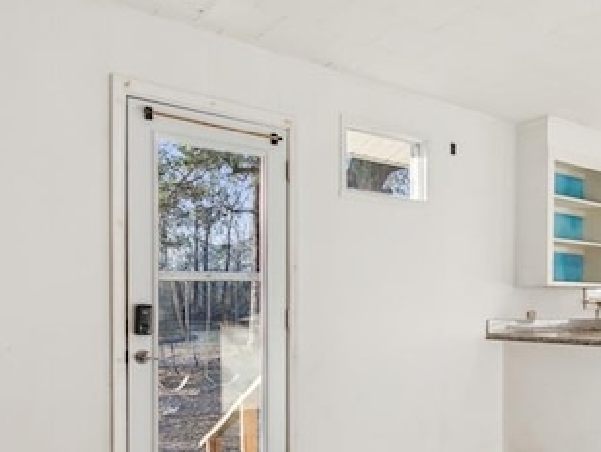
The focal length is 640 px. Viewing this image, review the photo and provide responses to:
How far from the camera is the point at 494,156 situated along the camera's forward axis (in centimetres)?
479

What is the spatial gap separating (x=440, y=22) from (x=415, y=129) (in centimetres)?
112

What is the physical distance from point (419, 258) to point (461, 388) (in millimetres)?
1009

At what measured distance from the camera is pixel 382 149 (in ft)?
14.0

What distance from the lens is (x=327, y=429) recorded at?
3755mm

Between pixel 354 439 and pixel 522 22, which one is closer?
pixel 522 22

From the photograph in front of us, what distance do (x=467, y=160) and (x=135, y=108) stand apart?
7.79 feet

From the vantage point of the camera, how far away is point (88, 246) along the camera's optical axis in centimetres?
318

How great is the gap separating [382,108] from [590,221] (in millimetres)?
2182

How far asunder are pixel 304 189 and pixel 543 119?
210 cm

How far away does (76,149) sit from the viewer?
3203 mm

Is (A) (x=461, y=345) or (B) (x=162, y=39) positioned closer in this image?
(B) (x=162, y=39)

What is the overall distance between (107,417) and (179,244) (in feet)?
3.01

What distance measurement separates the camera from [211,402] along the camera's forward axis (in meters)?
3.44

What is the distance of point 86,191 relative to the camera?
10.5ft

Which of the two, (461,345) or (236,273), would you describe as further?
(461,345)

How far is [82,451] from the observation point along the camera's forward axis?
3065 millimetres

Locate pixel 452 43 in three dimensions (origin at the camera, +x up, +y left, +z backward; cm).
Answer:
(99, -84, -354)

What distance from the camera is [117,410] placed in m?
3.15

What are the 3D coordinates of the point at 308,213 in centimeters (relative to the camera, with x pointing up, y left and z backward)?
(7, -6, -382)

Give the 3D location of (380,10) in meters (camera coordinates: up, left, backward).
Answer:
(1.04, -0.40, -3.22)
